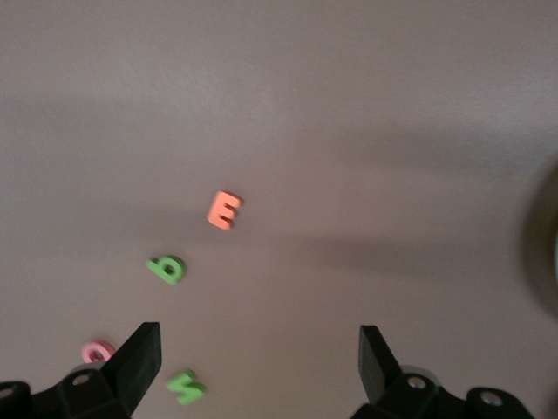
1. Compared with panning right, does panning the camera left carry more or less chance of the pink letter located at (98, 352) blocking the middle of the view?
more
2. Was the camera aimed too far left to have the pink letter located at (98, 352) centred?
no
